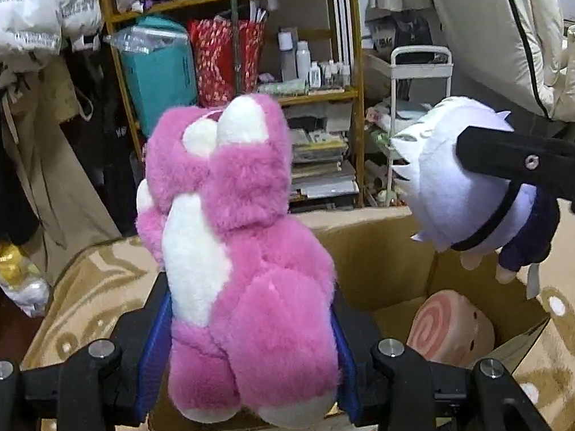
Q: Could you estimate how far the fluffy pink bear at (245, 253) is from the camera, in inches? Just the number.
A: 3.6
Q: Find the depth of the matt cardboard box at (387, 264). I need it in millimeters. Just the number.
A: 286
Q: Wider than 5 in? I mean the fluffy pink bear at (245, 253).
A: no
